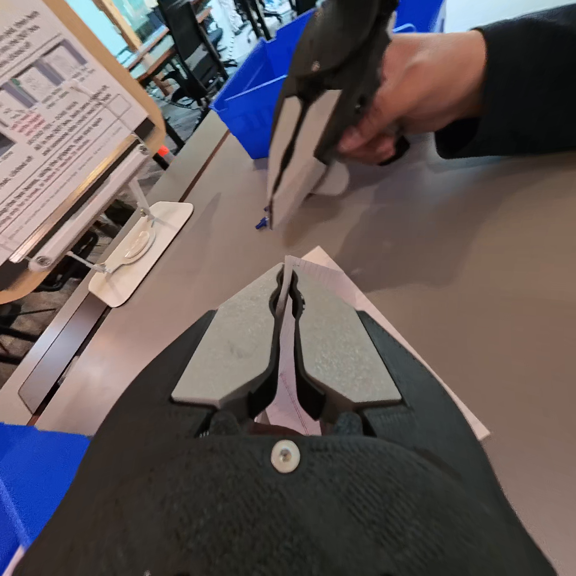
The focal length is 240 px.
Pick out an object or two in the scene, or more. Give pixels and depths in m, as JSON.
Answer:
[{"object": "white stand", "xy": [140, 249], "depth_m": 0.438}, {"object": "instruction board", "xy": [62, 124], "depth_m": 0.289}]

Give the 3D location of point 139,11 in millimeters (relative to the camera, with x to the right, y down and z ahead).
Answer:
(-2629, -4909, 4292)

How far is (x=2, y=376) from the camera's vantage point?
2.107 m

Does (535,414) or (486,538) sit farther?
(535,414)

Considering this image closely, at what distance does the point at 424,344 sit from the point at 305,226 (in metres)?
0.187

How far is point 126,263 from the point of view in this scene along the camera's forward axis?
0.441 meters

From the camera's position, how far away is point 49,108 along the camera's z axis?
280mm

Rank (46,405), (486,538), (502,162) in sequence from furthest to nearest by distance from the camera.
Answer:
(46,405) → (502,162) → (486,538)

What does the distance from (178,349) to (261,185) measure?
36.2 cm

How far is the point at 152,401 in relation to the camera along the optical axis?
0.209 ft

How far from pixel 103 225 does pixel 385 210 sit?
2592 mm

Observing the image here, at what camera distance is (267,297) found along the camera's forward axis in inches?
4.04

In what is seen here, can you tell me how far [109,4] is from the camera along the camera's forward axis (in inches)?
156.67

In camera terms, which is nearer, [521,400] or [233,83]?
[521,400]

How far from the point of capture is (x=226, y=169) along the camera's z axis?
474 mm

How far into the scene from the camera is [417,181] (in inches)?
10.24

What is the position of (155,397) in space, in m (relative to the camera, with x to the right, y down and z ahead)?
(-0.035, 0.029, 0.065)

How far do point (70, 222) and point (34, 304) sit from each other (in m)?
3.319
